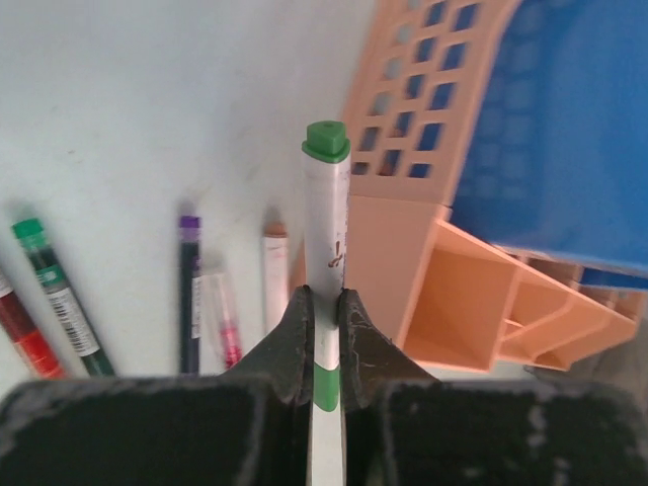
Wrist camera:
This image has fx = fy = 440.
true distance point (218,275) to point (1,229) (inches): 3.5
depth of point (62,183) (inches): 6.8
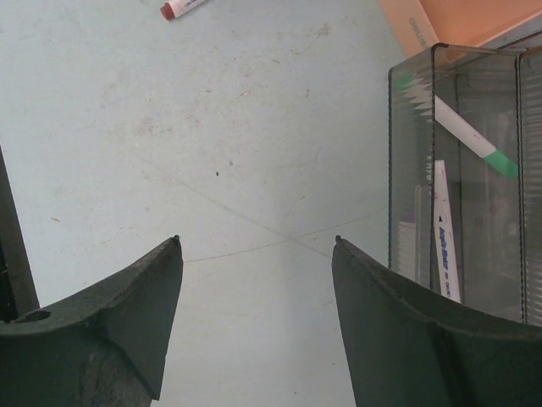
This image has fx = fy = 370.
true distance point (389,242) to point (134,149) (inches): 8.3
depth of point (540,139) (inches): 8.8
